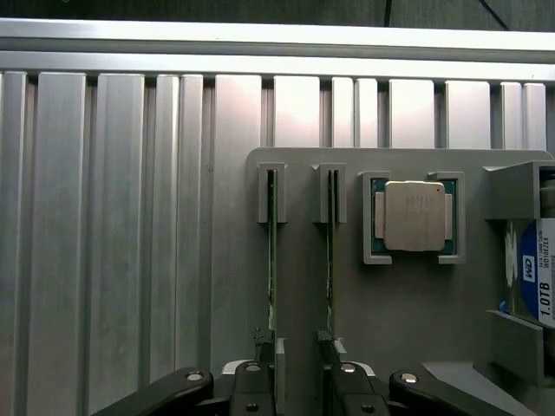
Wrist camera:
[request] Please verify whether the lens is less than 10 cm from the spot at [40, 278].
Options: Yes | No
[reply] No
